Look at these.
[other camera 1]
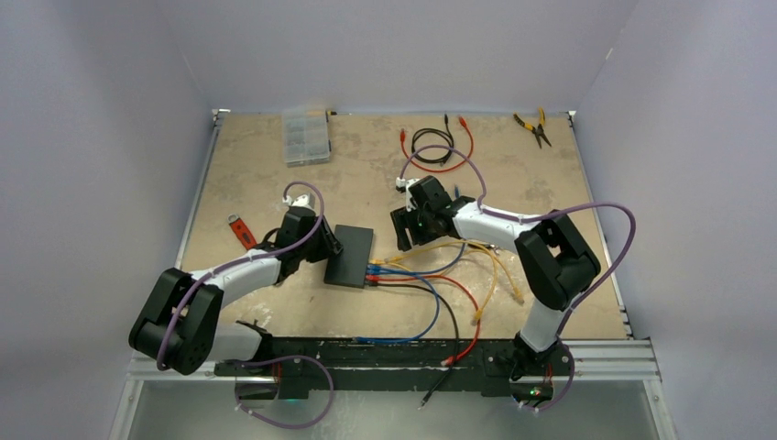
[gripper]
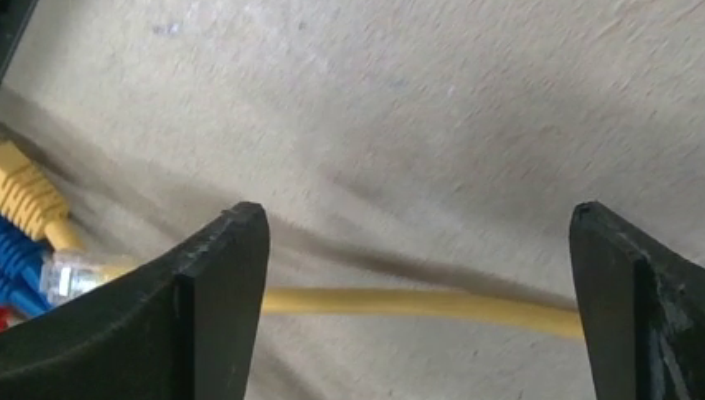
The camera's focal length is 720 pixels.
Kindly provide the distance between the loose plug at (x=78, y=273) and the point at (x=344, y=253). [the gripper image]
6.8 centimeters
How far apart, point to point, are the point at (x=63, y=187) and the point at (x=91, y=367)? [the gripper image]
13.2 centimeters
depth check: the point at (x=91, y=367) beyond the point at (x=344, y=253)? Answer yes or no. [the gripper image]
no
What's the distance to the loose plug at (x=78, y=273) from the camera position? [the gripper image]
19.1 centimeters
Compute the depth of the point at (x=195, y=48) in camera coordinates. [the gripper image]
16.7 centimeters
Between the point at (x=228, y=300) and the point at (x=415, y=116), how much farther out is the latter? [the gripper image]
3.4 centimeters
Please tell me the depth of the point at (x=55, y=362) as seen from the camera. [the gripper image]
7.3 centimeters
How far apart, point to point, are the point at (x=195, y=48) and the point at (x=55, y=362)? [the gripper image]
10.6 centimeters
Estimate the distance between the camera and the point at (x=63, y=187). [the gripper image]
19.7 centimeters
